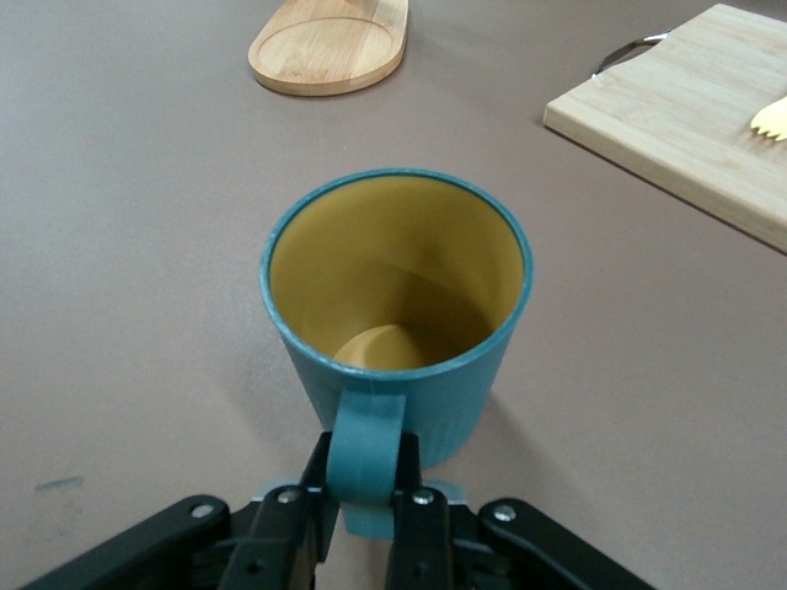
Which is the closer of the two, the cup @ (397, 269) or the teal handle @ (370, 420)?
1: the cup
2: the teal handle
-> 2
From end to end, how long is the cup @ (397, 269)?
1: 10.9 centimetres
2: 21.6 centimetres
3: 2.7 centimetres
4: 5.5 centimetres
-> 1
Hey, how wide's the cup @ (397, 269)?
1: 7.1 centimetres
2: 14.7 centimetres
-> 1
